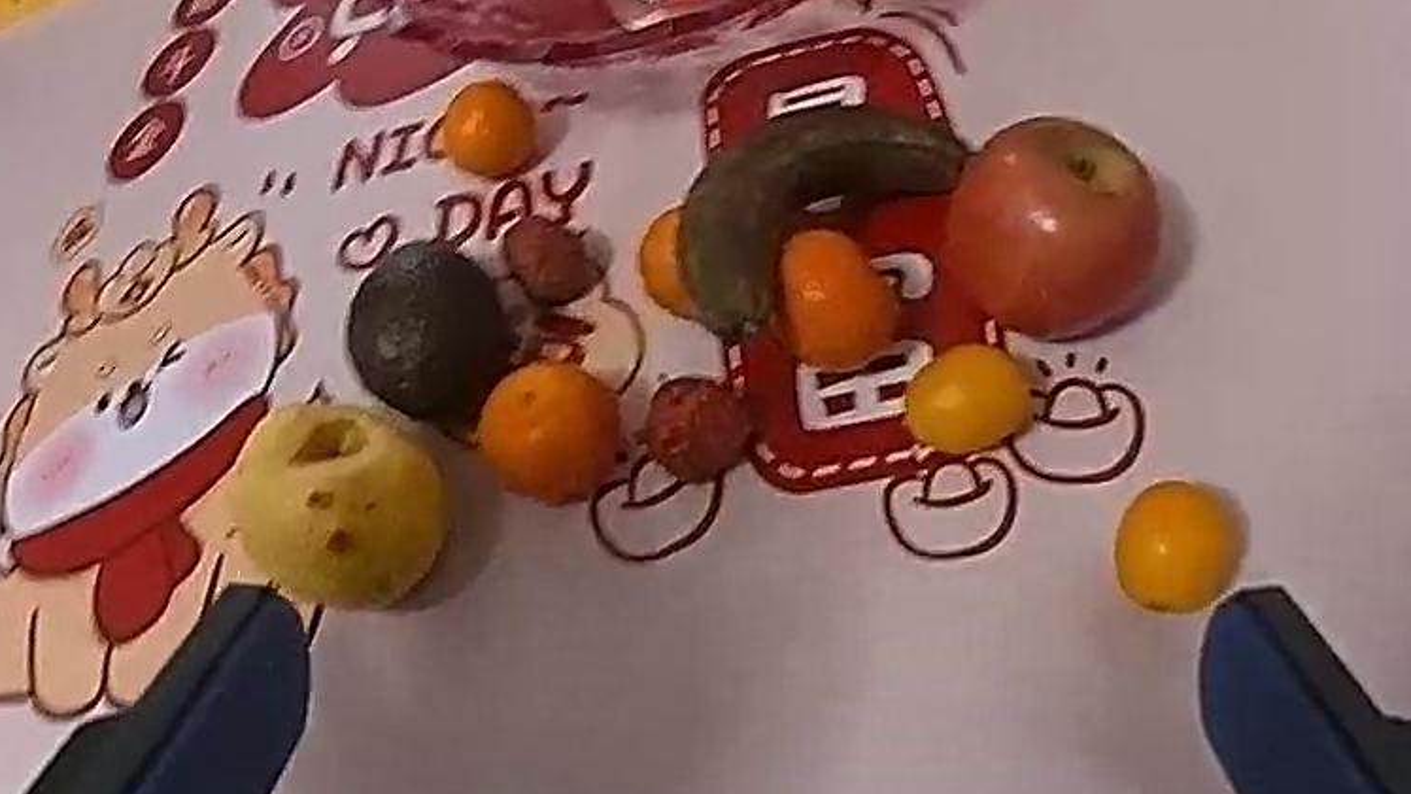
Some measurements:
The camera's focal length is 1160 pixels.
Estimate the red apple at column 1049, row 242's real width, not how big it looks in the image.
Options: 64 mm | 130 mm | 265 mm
64 mm
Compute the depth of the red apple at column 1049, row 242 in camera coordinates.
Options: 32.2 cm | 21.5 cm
32.2 cm
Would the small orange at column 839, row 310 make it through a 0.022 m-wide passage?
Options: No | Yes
No
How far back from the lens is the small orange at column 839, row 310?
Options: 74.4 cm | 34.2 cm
34.2 cm
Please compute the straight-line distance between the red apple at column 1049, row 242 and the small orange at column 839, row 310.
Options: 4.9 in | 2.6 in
2.6 in
